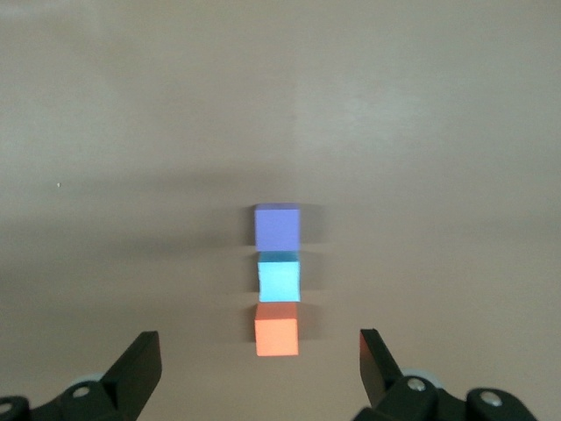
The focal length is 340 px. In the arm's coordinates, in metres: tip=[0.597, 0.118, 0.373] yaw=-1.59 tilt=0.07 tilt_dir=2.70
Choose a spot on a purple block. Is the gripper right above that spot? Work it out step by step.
Purple block: at (277, 219)
Spot straight below the gripper: (279, 214)
Offset right in the picture ~ -0.002 m
Offset up in the picture ~ -0.007 m
Picture right, in the arm's axes = (cos(yaw), sin(yaw)) = (cos(-1.59), sin(-1.59)) = (-0.019, -1.000)
Picture up, in the arm's axes = (-sin(yaw), cos(yaw)) = (1.000, -0.019)
Move = offset right * picture right + offset up * picture up = -0.002 * (-0.019, -1.000) + (-0.007) * (1.000, -0.019) = (-0.007, 0.002) m
Target = tip + move = (0.597, 0.118) + (-0.007, 0.002) = (0.590, 0.120) m
Length of the move = sqrt((-0.007)**2 + 0.002**2) = 0.007 m
Lined up (within 0.02 m)? 0.007 < 0.02, so yes
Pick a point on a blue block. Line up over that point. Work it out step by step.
Blue block: at (279, 267)
Spot straight below the gripper: (279, 214)
Offset right in the picture ~ -0.001 m
Offset up in the picture ~ -0.079 m
Picture right, in the arm's axes = (cos(yaw), sin(yaw)) = (cos(-1.59), sin(-1.59)) = (-0.019, -1.000)
Picture up, in the arm's axes = (-sin(yaw), cos(yaw)) = (1.000, -0.019)
Move = offset right * picture right + offset up * picture up = -0.001 * (-0.019, -1.000) + (-0.079) * (1.000, -0.019) = (-0.079, 0.003) m
Target = tip + move = (0.597, 0.118) + (-0.079, 0.003) = (0.518, 0.121) m
Length of the move = sqrt((-0.079)**2 + 0.003**2) = 0.079 m
Lined up before the move (within 0.02 m)? 0.079 >= 0.02, so no
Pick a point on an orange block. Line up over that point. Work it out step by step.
Orange block: at (275, 317)
Spot straight below the gripper: (279, 214)
Offset right in the picture ~ -0.007 m
Offset up in the picture ~ -0.160 m
Picture right, in the arm's axes = (cos(yaw), sin(yaw)) = (cos(-1.59), sin(-1.59)) = (-0.019, -1.000)
Picture up, in the arm's axes = (-sin(yaw), cos(yaw)) = (1.000, -0.019)
Move = offset right * picture right + offset up * picture up = -0.007 * (-0.019, -1.000) + (-0.160) * (1.000, -0.019) = (-0.160, 0.010) m
Target = tip + move = (0.597, 0.118) + (-0.160, 0.010) = (0.437, 0.128) m
Length of the move = sqrt((-0.160)**2 + 0.010**2) = 0.160 m
Lined up before the move (within 0.02 m)? 0.160 >= 0.02, so no
